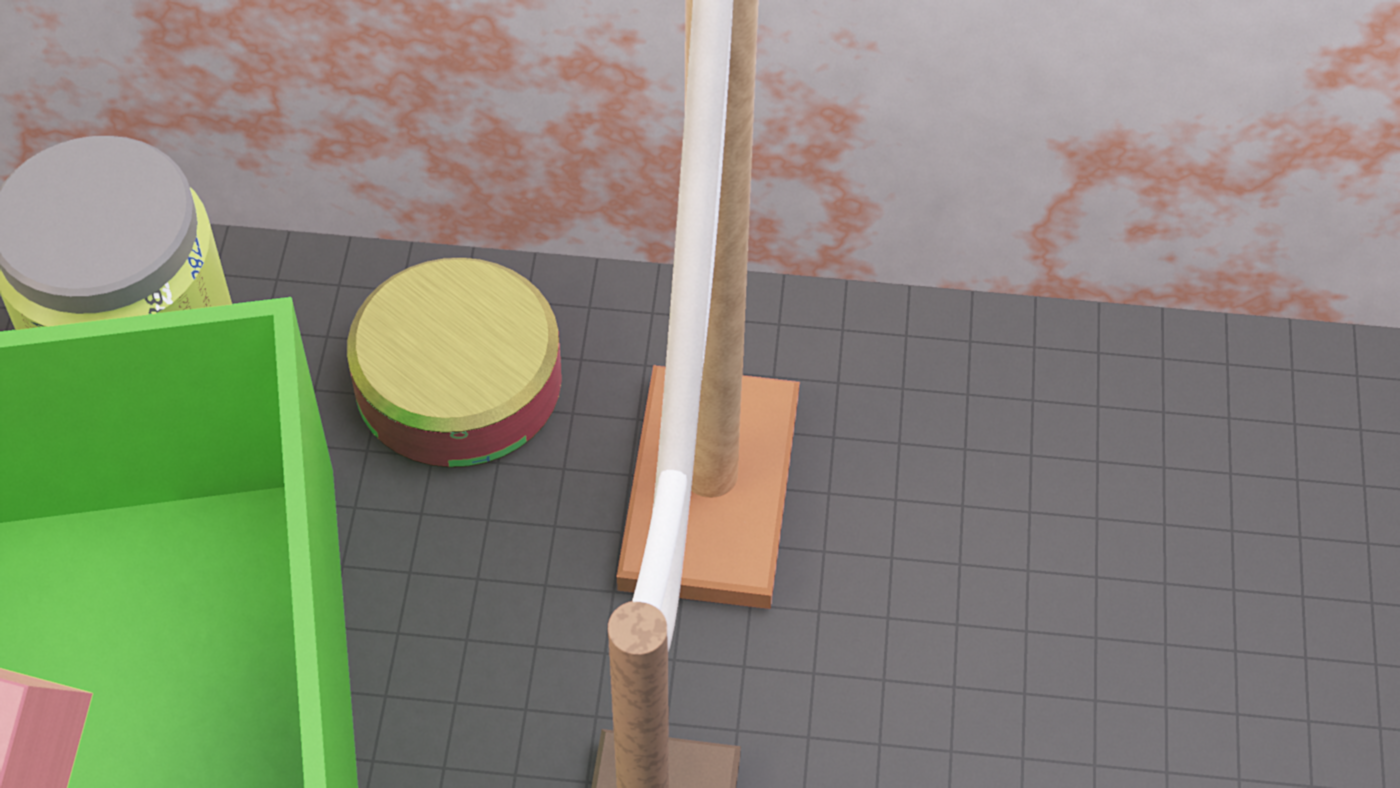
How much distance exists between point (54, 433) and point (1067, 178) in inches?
27.56

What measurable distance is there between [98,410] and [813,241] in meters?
0.669

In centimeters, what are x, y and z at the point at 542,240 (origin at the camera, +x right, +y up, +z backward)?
(-10.1, 9.9, -147.7)

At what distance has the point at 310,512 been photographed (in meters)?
0.796

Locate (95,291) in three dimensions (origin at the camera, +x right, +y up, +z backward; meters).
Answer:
(-0.218, 0.037, -0.829)

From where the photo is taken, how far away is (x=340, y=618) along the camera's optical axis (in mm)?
872

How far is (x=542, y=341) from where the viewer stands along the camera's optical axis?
3.026 feet

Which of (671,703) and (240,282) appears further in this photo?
(240,282)

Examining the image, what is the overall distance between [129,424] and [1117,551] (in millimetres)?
387

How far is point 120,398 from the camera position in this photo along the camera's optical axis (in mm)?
853

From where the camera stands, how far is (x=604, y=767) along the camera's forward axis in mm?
843

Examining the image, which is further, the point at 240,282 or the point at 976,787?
the point at 240,282

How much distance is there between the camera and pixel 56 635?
88.4 cm

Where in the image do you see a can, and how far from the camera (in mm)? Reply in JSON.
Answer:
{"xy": [455, 362], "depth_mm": 916}

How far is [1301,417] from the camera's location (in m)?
0.947

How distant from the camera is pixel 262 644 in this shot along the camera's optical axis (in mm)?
883

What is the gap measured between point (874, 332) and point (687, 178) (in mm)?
309

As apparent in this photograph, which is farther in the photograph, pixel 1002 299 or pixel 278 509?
pixel 1002 299
